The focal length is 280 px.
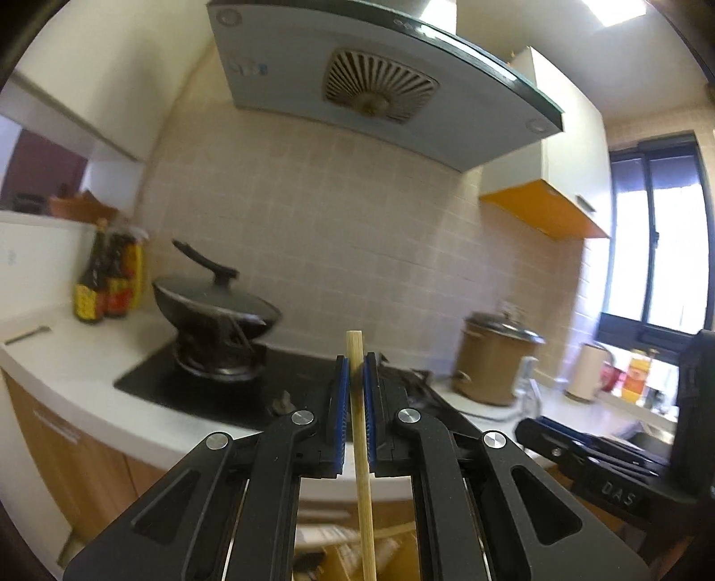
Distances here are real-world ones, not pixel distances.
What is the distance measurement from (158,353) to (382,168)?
85.9 centimetres

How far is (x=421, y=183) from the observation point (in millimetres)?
905

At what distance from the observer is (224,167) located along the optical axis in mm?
753

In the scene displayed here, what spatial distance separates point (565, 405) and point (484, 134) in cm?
97.2

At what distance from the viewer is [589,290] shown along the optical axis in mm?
932

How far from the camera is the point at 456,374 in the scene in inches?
29.87

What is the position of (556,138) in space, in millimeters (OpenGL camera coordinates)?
(671, 531, -633)

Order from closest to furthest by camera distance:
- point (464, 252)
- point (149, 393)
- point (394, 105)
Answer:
point (149, 393)
point (394, 105)
point (464, 252)

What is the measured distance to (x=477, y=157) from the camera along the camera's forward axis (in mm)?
787

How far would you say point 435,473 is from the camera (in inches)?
2.13

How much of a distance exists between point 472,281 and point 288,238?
690mm

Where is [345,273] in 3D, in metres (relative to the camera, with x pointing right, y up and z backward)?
(-0.038, 0.071, -0.885)

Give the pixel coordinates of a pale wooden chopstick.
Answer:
(361, 447)

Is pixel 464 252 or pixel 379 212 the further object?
pixel 464 252

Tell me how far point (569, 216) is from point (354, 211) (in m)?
0.822

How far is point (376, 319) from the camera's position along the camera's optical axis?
926 mm

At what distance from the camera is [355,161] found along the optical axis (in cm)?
84.7

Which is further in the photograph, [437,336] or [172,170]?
[437,336]
